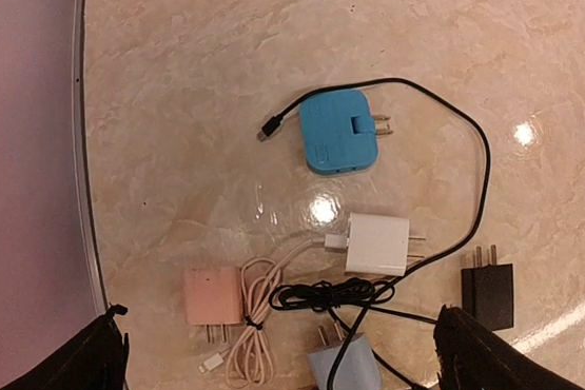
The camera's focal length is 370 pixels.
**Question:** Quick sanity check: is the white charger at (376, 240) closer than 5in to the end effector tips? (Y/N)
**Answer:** N.

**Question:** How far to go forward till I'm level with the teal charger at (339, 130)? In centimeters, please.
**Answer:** Approximately 20.2cm.

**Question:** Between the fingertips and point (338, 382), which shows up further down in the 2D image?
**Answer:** Point (338, 382).

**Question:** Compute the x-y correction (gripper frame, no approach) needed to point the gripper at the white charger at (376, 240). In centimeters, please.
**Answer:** Right: 7.0cm, down: 7.5cm.

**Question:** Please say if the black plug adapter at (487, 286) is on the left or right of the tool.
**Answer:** Right.

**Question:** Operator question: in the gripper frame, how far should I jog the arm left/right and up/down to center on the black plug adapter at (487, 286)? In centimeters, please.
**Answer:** Right: 15.2cm, down: 9.7cm.

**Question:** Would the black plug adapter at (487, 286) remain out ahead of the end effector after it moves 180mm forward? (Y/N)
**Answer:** N.

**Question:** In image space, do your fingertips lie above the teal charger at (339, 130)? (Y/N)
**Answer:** N.

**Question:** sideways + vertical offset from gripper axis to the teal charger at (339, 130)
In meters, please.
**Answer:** Right: 0.051m, down: 0.023m.

